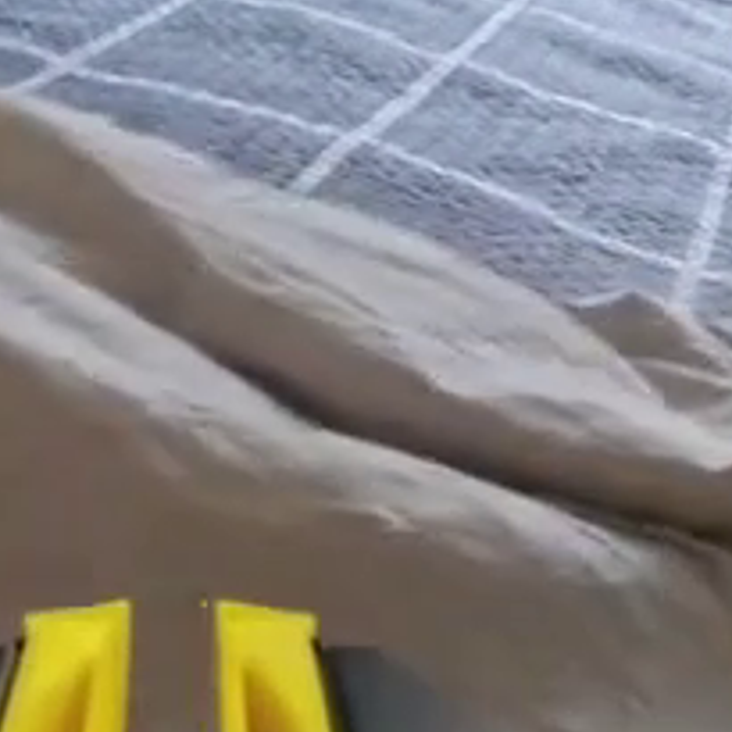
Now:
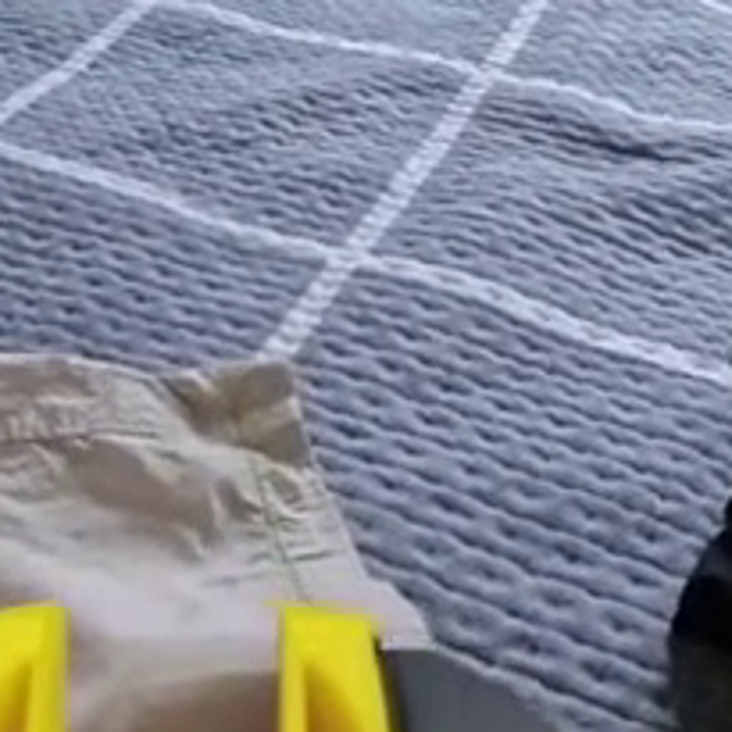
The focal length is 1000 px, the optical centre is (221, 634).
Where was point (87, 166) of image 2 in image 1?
[467, 174]
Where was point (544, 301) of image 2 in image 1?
out of view
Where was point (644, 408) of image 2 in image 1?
out of view
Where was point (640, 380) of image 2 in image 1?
out of view
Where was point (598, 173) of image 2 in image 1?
out of view
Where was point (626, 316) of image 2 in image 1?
out of view
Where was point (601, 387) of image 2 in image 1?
out of view
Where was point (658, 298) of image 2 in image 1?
out of view
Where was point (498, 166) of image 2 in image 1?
out of view
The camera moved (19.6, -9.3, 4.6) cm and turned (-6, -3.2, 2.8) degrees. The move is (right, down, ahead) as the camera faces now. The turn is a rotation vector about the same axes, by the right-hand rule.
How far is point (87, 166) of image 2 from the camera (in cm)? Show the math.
Match in image 1: (467, 174)
Lens distortion: too large to triangulate
Depth ≈ 39.4 cm
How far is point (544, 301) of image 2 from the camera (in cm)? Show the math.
Match in image 1: out of view, so can't triangulate
Depth ≈ 33.8 cm
